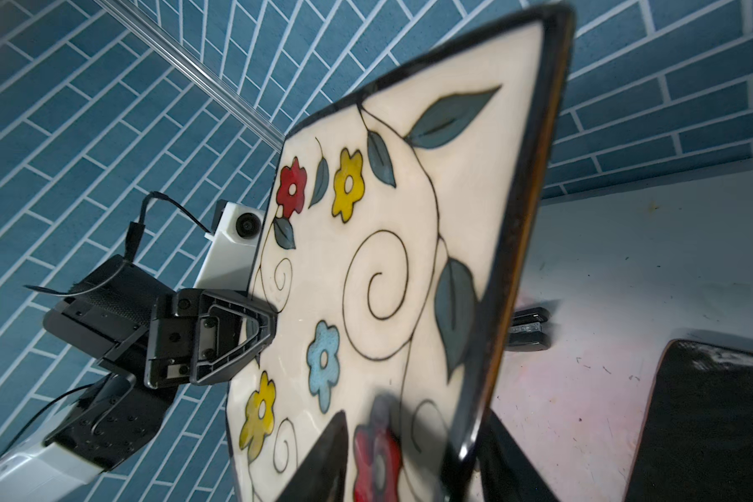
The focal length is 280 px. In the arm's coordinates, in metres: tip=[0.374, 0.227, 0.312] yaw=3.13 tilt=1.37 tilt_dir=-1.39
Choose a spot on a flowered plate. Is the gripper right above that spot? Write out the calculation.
Flowered plate: at (408, 183)
Going straight down, the gripper lands at: (407, 420)
Gap right in the picture: about 0.035 m
Gap up in the picture: about 0.052 m
Picture right, in the arm's axes = (cos(yaw), sin(yaw)) = (cos(3.13), sin(3.13)) = (-1.000, 0.012)
Picture up, in the arm's axes = (-sin(yaw), cos(yaw)) = (-0.012, -1.000)
Move = gap right * picture right + gap up * picture up = 0.035 * (-1.000, 0.012) + 0.052 * (-0.012, -1.000) = (-0.036, -0.052) m
Goal = tip + move = (0.374, 0.227) + (-0.036, -0.052) = (0.338, 0.175) m
Length of the move = sqrt((-0.036)^2 + (-0.052)^2) = 0.063 m
Lined up (within 0.02 m)? 0.063 >= 0.02, so no
